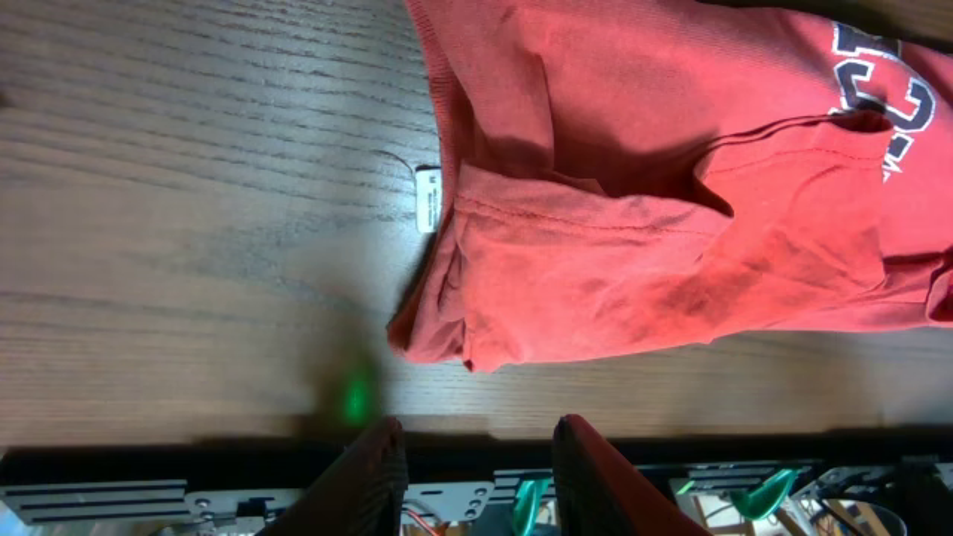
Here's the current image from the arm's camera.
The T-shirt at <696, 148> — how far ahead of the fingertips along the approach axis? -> Estimated 118 mm.
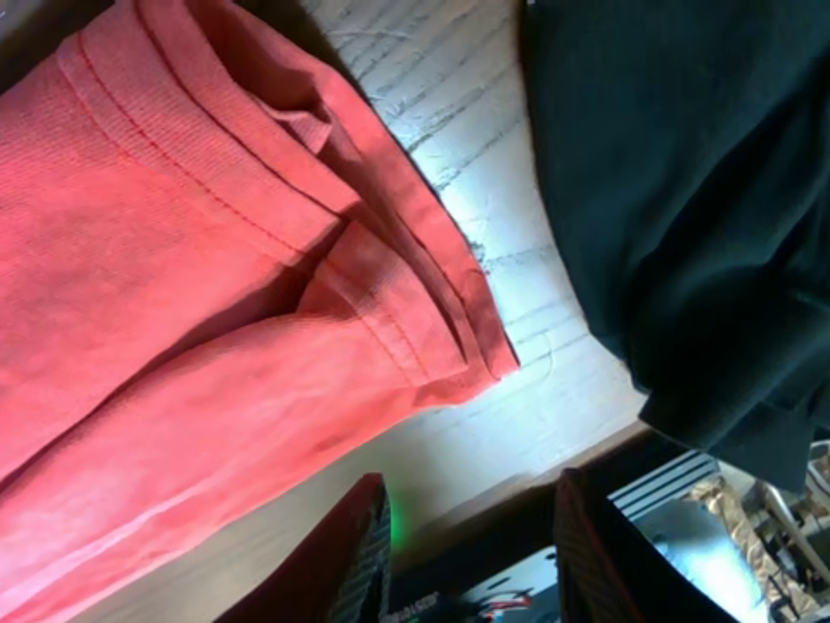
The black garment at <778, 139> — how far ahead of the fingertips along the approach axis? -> Estimated 86 mm.
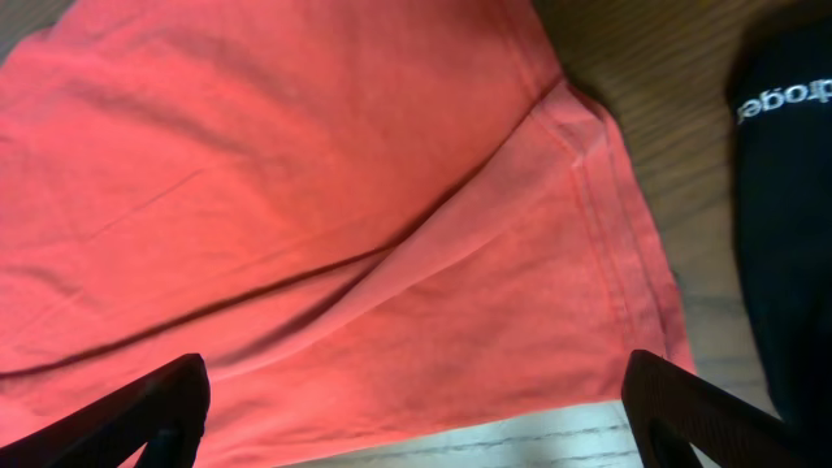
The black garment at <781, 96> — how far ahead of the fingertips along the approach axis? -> Estimated 103 mm.
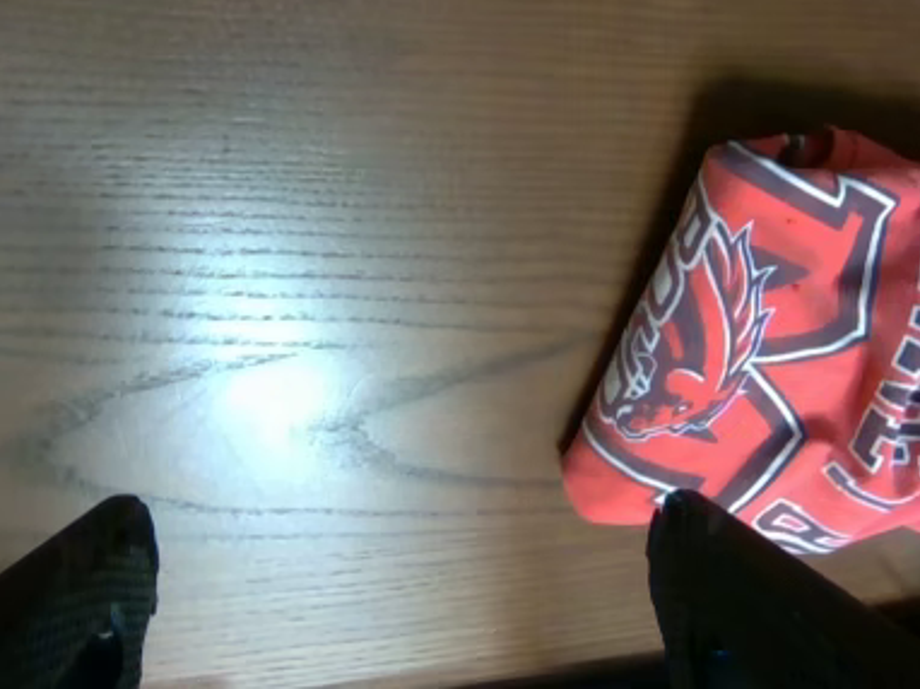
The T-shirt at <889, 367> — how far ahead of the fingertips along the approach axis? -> Estimated 144 mm.
